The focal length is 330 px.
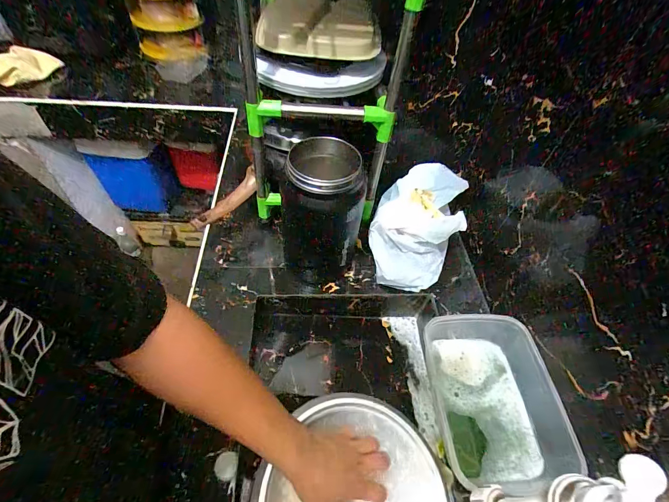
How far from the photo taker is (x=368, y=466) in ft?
1.459

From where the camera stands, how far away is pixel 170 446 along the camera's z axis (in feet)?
1.450

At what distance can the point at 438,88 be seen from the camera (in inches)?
21.79

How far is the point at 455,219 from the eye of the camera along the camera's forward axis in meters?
0.592

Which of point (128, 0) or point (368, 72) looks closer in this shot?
point (368, 72)

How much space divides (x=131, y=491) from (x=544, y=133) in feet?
2.497

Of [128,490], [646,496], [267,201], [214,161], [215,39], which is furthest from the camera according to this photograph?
[214,161]

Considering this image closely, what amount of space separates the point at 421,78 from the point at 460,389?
1.645 ft

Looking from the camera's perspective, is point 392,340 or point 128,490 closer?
point 128,490

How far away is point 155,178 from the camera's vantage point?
47.54 inches

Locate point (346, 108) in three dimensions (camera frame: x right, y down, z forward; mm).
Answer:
(18, -225, 518)

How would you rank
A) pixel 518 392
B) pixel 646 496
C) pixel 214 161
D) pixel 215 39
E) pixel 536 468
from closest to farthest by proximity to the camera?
pixel 646 496 → pixel 536 468 → pixel 518 392 → pixel 215 39 → pixel 214 161

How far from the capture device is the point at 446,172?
654 mm

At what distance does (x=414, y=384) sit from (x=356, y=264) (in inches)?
10.49

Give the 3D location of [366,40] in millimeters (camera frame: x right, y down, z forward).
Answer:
(48, -313, 488)

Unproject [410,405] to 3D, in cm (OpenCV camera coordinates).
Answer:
(14.5, 29.4, 62.6)

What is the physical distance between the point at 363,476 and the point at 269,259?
0.405 meters

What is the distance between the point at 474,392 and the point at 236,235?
1.720 feet

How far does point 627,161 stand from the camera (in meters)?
0.509

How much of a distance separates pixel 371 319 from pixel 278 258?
0.245 m

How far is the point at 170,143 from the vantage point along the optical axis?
111.1cm

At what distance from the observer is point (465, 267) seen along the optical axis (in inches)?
27.03
